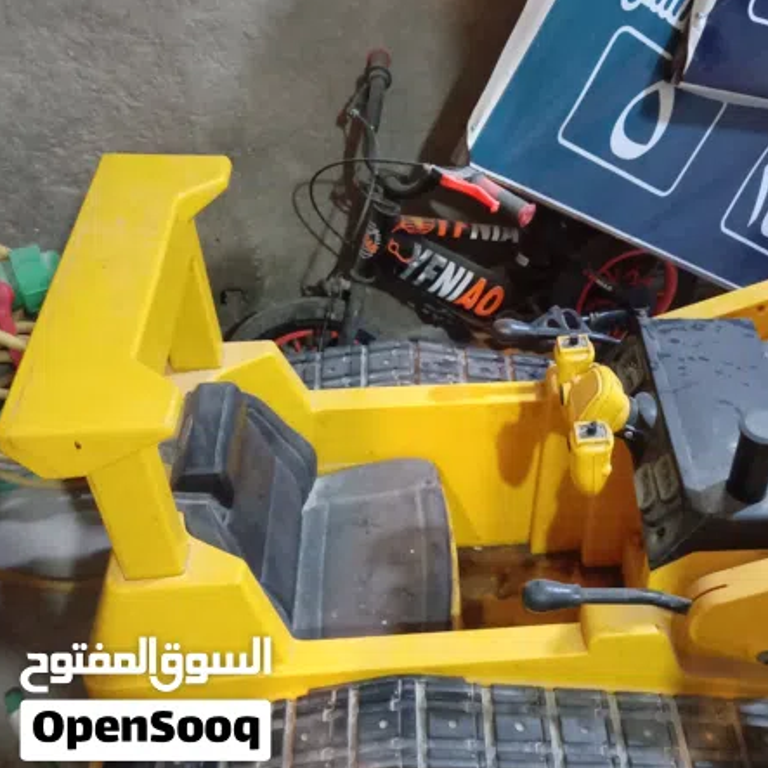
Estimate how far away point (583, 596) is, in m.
0.950
